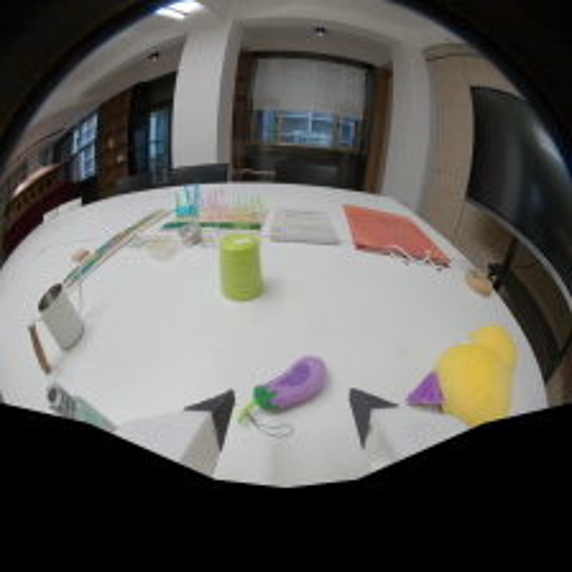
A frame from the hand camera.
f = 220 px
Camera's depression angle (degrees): 37 degrees
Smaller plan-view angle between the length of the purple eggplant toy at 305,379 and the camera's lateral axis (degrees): 32 degrees
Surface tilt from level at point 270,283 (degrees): 0 degrees
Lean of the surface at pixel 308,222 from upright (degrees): 89 degrees
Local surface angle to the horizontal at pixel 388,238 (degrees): 2 degrees
